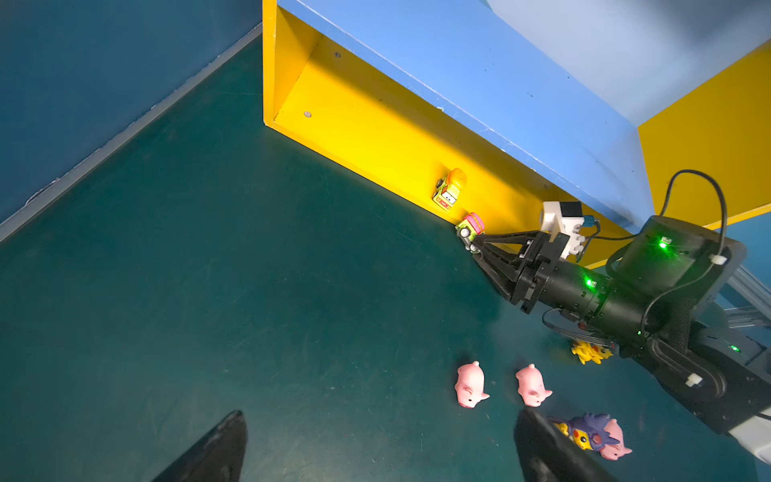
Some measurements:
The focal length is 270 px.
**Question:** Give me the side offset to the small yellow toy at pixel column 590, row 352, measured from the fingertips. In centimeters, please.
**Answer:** Right: 31.6 centimeters

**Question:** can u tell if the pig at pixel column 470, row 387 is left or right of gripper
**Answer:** Right

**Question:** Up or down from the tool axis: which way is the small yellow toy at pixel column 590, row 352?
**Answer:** Down

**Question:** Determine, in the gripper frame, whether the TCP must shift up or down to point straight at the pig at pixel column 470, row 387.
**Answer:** Down

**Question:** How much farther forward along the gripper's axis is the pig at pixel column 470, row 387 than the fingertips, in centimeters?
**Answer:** 15.4 centimeters

